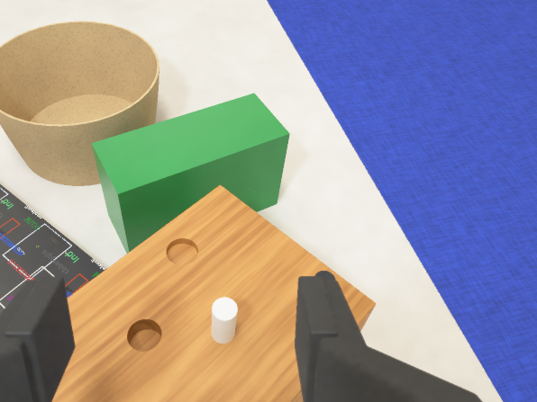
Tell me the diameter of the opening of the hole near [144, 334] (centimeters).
approximately 1.6 cm
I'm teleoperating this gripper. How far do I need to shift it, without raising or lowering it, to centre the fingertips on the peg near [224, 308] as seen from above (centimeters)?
approximately 3.4 cm
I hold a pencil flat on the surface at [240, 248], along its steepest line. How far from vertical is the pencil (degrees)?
approximately 90 degrees
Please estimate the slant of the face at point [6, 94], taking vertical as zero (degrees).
approximately 8 degrees
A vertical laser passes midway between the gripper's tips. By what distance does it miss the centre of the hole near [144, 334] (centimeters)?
approximately 3.6 cm
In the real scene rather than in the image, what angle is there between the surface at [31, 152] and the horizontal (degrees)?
approximately 82 degrees
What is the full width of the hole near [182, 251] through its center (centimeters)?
approximately 1.6 cm
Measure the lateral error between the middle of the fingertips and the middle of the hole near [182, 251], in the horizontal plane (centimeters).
approximately 7.5 cm
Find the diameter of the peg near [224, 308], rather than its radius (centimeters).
approximately 1.1 cm
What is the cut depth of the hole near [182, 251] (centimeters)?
approximately 0.5 cm
